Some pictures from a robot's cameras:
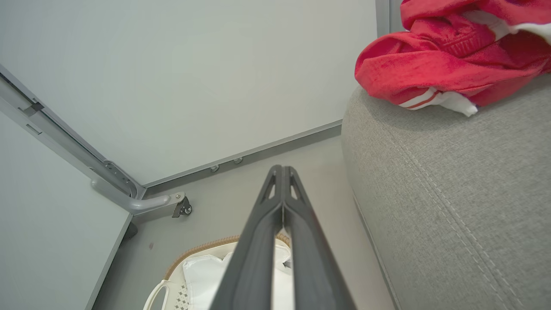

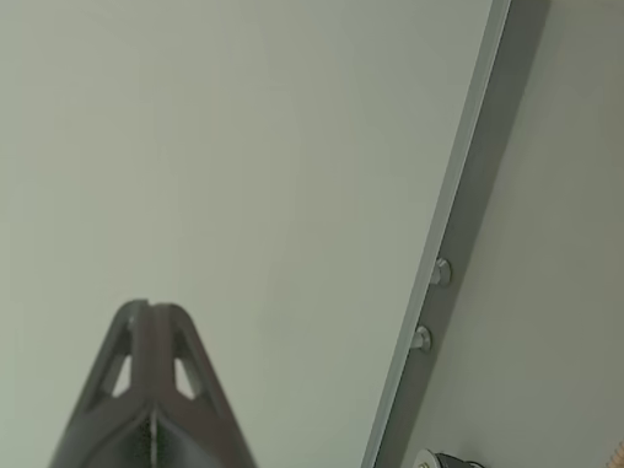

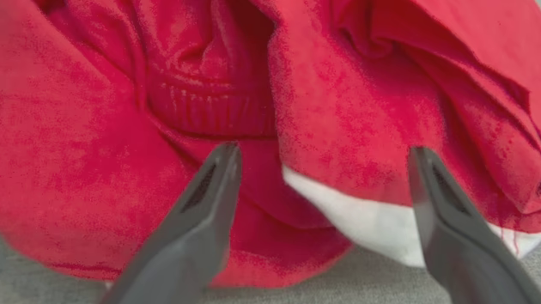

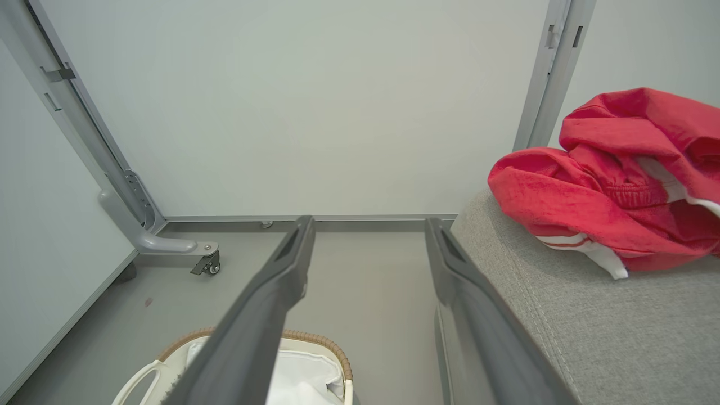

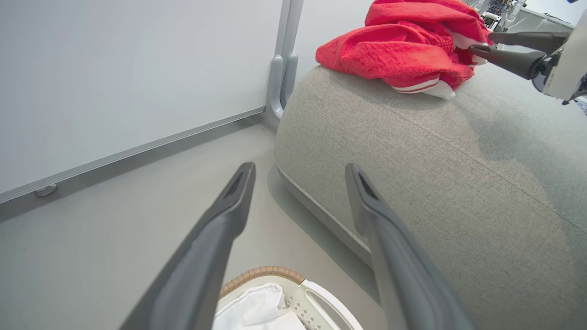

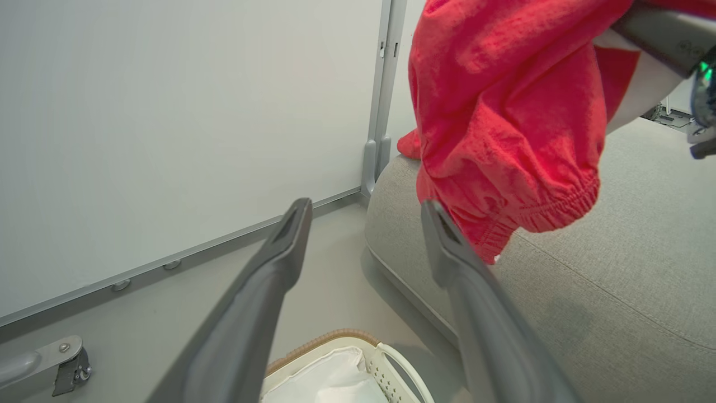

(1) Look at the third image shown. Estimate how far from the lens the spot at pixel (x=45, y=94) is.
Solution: ~108 millimetres
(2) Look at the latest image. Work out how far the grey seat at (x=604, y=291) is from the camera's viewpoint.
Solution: ~306 millimetres
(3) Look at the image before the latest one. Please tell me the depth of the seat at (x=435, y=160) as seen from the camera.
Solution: ~270 millimetres
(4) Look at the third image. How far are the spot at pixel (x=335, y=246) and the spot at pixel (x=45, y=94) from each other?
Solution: ~90 millimetres
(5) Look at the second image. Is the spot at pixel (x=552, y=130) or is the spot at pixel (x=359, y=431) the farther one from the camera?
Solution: the spot at pixel (x=359, y=431)
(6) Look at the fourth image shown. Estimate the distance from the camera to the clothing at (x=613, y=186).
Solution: ~217 millimetres
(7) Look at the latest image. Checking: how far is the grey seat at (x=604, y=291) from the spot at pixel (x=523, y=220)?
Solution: ~261 millimetres
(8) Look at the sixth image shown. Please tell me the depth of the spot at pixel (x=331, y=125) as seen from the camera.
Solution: ~701 millimetres
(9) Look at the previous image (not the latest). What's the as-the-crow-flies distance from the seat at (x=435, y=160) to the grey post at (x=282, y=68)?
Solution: ~502 millimetres
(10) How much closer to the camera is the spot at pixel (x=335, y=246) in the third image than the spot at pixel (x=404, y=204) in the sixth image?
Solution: 356 millimetres
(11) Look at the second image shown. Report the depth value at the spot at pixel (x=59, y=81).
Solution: ~567 millimetres
